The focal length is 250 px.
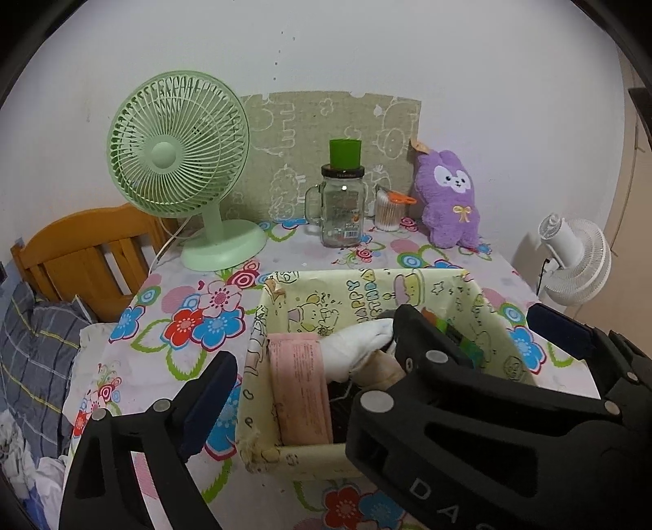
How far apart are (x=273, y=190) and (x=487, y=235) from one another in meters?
0.593

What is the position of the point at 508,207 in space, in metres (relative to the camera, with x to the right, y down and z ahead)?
(0.517, -0.223, 0.561)

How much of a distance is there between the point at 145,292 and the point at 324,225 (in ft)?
1.087

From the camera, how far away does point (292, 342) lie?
0.529ft

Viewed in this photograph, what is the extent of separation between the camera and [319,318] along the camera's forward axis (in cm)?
23.0

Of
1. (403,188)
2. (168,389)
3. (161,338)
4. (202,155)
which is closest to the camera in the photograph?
(168,389)

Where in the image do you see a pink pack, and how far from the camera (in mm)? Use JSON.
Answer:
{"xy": [300, 391], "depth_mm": 150}

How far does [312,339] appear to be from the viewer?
159 millimetres

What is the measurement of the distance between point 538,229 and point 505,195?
0.145 metres

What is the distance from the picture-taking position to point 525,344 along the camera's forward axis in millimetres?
257

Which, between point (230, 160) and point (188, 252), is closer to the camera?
point (230, 160)

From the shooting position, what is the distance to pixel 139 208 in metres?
0.281

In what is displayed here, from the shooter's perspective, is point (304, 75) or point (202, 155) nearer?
point (202, 155)

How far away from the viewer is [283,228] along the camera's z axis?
505 millimetres

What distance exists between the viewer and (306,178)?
49.4cm

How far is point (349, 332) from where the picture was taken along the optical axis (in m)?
0.185

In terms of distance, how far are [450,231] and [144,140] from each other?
1.680 ft

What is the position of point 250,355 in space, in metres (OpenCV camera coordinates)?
(-0.049, 0.044, 0.148)
